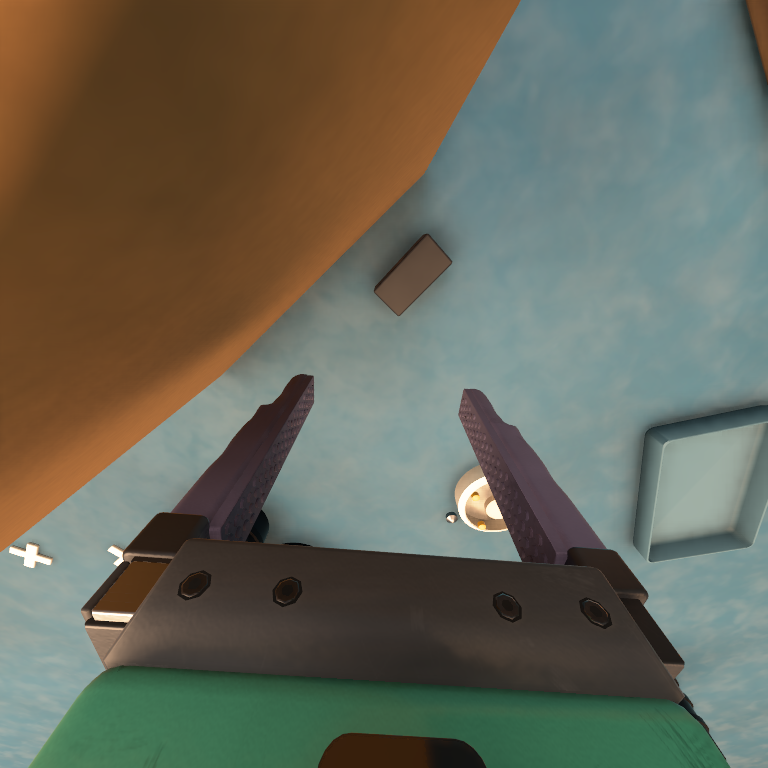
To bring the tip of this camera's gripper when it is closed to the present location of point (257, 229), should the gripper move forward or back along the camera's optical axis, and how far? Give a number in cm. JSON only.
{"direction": "back", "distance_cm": 10.5}

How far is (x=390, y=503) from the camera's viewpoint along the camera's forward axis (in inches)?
16.81

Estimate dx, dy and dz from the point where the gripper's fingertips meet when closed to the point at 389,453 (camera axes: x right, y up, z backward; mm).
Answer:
(5, -83, -223)

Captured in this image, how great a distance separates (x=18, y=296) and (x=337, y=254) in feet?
0.769

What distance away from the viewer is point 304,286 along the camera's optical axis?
24.6cm

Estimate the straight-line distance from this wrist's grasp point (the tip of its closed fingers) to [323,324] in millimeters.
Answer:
180

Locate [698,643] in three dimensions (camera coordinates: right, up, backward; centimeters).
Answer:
(59.5, -49.1, -57.3)

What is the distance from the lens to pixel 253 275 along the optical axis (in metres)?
0.091

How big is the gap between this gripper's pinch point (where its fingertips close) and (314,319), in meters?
0.184

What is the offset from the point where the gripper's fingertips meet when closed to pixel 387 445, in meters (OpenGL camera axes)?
(0.002, -0.072, -0.218)

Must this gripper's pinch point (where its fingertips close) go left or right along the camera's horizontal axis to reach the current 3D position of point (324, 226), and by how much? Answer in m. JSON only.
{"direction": "left", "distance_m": 0.024}

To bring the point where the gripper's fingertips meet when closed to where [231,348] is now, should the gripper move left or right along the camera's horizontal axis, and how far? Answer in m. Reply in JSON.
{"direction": "left", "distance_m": 0.103}

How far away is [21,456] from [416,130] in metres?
0.139

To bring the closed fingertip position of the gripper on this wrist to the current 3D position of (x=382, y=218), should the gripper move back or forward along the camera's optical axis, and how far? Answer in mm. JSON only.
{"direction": "forward", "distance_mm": 111}

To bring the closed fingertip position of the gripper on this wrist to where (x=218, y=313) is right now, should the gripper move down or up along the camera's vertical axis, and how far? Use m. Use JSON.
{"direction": "up", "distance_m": 0.028}

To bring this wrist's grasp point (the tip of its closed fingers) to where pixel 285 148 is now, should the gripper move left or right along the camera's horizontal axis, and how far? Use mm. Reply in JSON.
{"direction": "left", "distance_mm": 17}

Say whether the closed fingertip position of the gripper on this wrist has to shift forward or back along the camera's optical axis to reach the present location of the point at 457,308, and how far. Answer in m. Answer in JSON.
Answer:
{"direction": "forward", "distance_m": 0.145}

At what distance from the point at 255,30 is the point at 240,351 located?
0.276 m

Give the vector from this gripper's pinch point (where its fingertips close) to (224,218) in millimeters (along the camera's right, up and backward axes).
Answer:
(-27, 32, 120)

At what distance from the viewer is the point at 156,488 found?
41.7 cm
